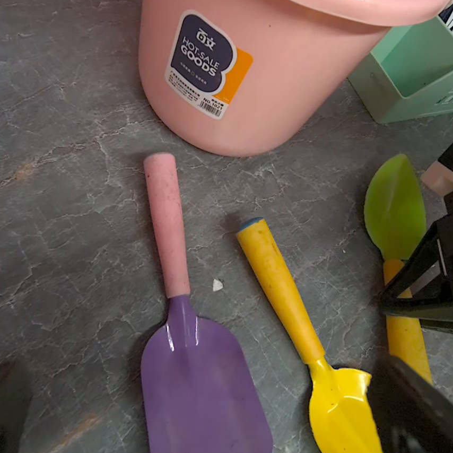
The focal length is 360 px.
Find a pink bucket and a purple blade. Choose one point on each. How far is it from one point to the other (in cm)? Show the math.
Pink bucket: pixel (258, 31), depth ≈ 20.5 cm
Purple blade: pixel (209, 431), depth ≈ 21.5 cm
Offset in the image plane ≈ 22.3 cm
Depth offset = 21.5 − 20.5 = 1.0 cm
Straight-line distance = √(offset in the image plane² + depth offset²) = √(22.3² + 1.0²) = 22.3 cm
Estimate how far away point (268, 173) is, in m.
0.34
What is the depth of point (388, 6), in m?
0.18
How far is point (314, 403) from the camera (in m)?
0.25
